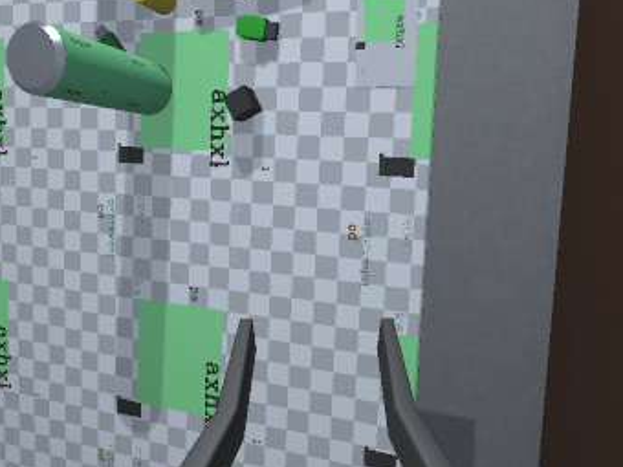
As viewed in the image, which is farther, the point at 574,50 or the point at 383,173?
the point at 574,50

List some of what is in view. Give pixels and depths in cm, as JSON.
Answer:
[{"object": "card", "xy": [387, 35], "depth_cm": 35.7}, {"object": "can", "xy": [85, 70], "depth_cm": 32.0}, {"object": "plug", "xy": [257, 28], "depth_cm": 37.9}, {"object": "cube", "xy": [242, 103], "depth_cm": 38.1}]

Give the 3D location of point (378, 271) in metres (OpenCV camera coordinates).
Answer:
(0.063, 0.035, 0.393)

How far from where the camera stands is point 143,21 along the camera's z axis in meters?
0.423

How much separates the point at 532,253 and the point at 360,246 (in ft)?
3.196

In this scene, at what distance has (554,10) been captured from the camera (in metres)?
1.061

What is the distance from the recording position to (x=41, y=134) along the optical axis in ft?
1.575

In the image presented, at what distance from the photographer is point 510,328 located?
1226mm

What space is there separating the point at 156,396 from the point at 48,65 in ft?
1.143

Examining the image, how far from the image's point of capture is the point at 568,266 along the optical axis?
1.053 m

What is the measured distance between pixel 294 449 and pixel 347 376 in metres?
0.098

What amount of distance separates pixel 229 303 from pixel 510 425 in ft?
3.842

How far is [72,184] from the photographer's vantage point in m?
0.477

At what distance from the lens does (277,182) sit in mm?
408

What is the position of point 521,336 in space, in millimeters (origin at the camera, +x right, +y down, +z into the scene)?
(606, 293, 1220)

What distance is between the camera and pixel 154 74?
396mm

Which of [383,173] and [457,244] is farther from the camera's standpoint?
[457,244]
